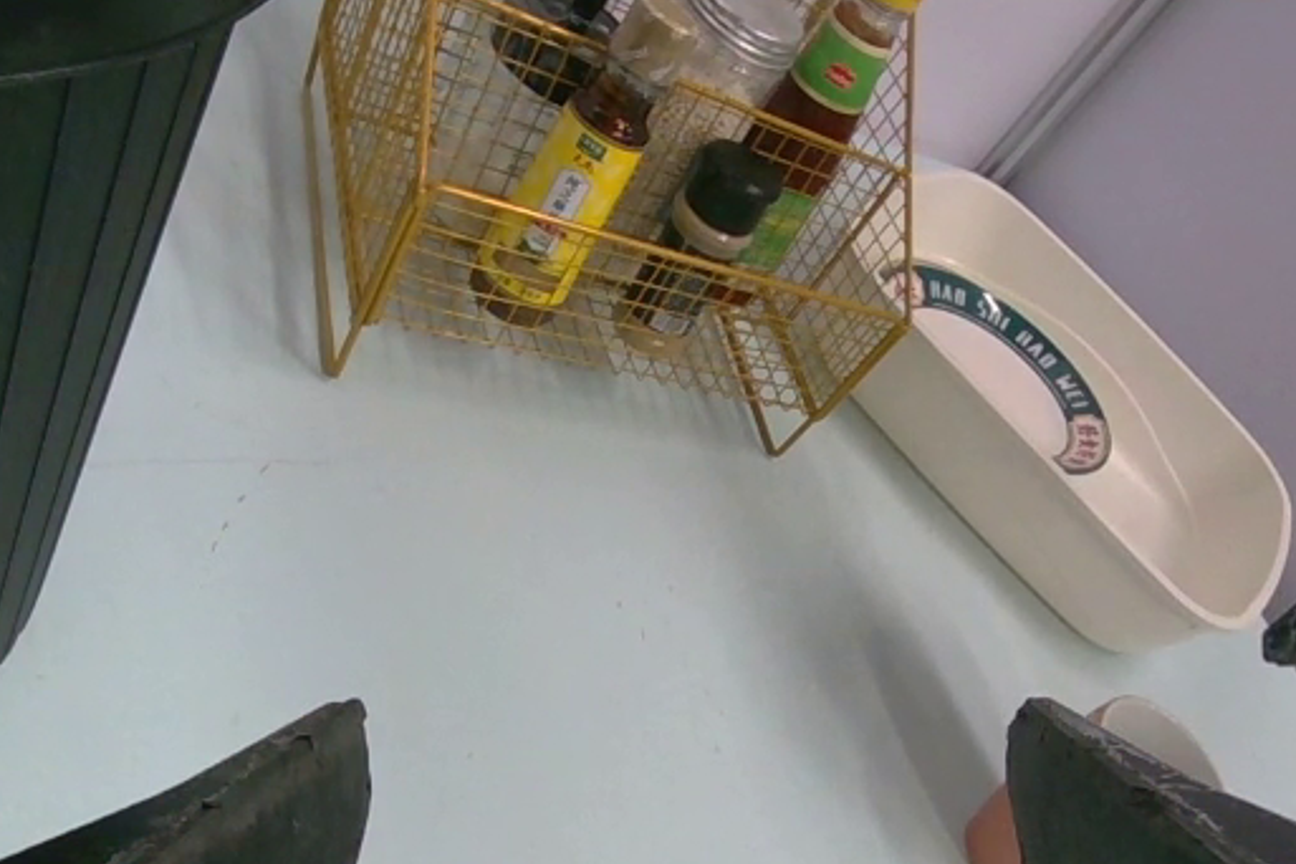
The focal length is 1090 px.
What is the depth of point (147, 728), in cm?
36.1
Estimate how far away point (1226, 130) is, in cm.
89.7
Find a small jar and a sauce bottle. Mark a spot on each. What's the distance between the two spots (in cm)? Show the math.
Small jar: pixel (731, 190), depth ~ 49.0 cm
Sauce bottle: pixel (529, 258), depth ~ 48.1 cm
Offset across the image ~ 9.6 cm
Depth offset = 49.0 - 48.1 = 0.9 cm
Total distance = sqrt(offset across the image**2 + depth offset**2) = sqrt(9.6**2 + 0.9**2) = 9.6 cm
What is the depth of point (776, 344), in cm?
67.8
